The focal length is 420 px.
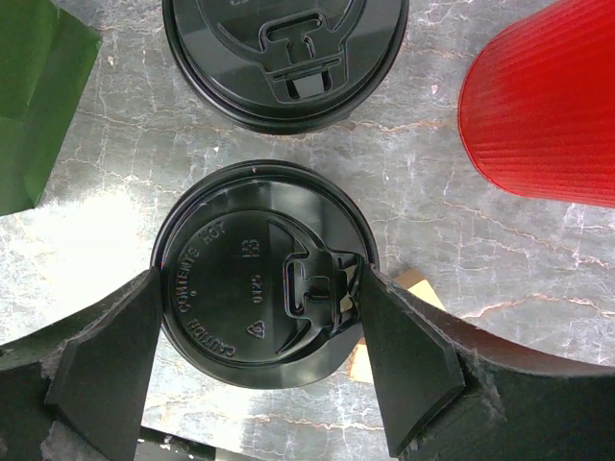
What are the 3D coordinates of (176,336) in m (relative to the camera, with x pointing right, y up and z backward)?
(-0.047, -0.038, -0.146)

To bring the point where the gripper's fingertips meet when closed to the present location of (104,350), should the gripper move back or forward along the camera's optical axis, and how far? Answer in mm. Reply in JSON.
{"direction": "back", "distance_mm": 61}

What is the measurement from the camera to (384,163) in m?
0.26

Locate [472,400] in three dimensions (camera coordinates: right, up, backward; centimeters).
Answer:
(2.7, -2.8, -7.1)

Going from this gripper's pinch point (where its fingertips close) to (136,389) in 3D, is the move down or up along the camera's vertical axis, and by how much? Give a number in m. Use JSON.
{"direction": "down", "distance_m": 0.027}

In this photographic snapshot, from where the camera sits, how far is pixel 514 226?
0.27 m

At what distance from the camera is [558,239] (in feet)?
0.90

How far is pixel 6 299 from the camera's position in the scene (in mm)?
250

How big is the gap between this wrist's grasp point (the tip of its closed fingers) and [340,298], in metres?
0.03

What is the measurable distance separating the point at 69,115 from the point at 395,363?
0.744ft

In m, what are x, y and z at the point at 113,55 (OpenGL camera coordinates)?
(-0.113, 0.103, -0.233)

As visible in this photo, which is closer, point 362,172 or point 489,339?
point 489,339

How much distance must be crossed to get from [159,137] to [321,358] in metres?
0.16

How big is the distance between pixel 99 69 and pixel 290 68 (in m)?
0.15

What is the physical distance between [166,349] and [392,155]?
7.44 inches

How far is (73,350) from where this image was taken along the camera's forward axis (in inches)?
2.93

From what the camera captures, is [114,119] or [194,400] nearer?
[114,119]

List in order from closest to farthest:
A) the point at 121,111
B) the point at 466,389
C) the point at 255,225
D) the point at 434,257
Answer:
the point at 466,389 → the point at 255,225 → the point at 121,111 → the point at 434,257

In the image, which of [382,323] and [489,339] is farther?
[382,323]

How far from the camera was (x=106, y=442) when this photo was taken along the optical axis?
3.48 inches

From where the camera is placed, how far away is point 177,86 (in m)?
0.24

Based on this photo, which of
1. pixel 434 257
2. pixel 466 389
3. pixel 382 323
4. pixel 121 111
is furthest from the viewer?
pixel 434 257

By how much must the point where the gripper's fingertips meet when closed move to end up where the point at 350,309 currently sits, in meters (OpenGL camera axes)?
(0.032, -0.012, -0.004)

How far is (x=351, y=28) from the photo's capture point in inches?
5.60

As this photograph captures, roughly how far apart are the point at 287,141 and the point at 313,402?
0.17 metres

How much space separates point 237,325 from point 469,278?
17.9 cm

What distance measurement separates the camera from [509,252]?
273 mm
